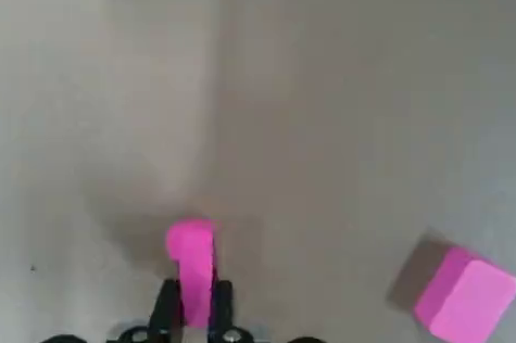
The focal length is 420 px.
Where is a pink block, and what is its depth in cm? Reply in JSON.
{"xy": [462, 306], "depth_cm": 15.3}
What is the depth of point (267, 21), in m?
0.145
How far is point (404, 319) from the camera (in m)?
0.168
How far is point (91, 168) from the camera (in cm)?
15.2
